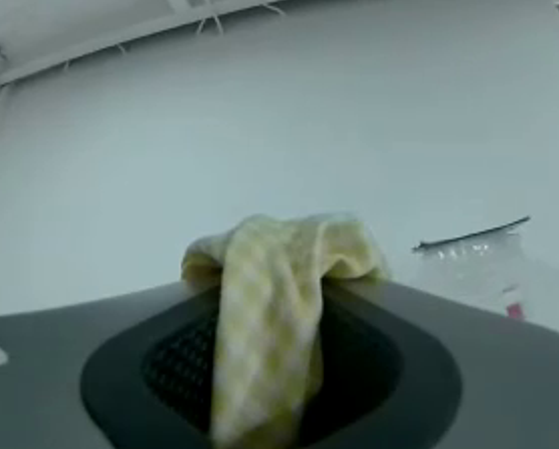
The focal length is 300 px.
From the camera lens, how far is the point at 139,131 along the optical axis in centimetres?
150.3

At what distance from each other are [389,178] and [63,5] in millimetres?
2213

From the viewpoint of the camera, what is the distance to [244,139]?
132.5 centimetres

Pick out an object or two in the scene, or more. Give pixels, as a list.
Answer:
- cloth [260, 357]

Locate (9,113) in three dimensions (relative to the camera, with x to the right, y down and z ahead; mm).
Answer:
(-2298, -737, 1968)

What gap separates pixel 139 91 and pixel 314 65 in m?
1.045

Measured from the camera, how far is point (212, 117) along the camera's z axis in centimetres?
139.7

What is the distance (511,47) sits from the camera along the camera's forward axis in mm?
1049

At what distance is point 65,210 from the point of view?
1.527 metres

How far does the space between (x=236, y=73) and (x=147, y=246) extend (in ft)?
3.113

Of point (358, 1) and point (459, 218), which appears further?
point (358, 1)

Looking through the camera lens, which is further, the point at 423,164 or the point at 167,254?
the point at 167,254

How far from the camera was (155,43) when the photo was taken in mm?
1654

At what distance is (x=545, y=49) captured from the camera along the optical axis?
996 mm

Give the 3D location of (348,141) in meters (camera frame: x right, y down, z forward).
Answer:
(0.286, -0.328, 1.194)

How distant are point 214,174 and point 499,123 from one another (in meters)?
1.244

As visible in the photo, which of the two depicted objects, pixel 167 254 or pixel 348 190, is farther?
pixel 167 254

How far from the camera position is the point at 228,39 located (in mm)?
1493
